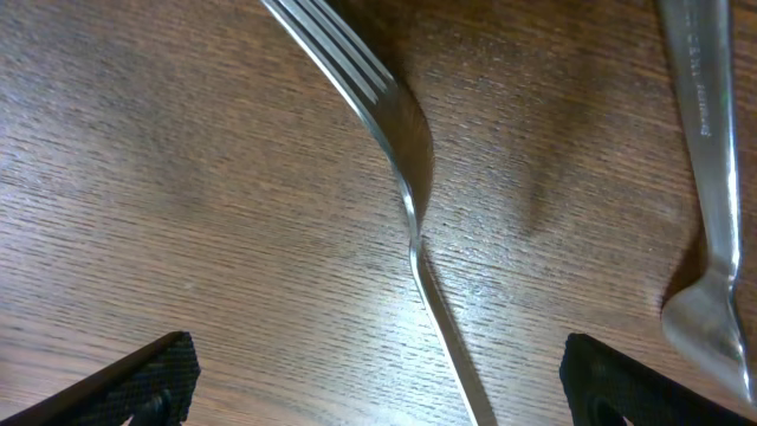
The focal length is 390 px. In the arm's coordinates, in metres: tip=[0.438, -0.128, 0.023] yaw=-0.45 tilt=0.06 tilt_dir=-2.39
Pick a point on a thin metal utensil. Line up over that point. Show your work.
Thin metal utensil: pixel (382, 102)
Where the gripper would land: (377, 278)
Gap right in the picture ~ 0.001 m
Gap up in the picture ~ 0.055 m
Picture right, in the arm's axes = (cos(yaw), sin(yaw)) = (cos(-0.45), sin(-0.45)) = (0.900, -0.435)
Picture up, in the arm's axes = (-sin(yaw), cos(yaw)) = (0.435, 0.900)
Move = gap right * picture right + gap up * picture up = 0.001 * (0.900, -0.435) + 0.055 * (0.435, 0.900) = (0.025, 0.049) m
New position = tip + move = (0.438, -0.128) + (0.025, 0.049) = (0.463, -0.079) m
Length of the move = sqrt(0.025**2 + 0.049**2) = 0.055 m
Lined up before the move (within 0.02 m)? 0.055 >= 0.02, so no
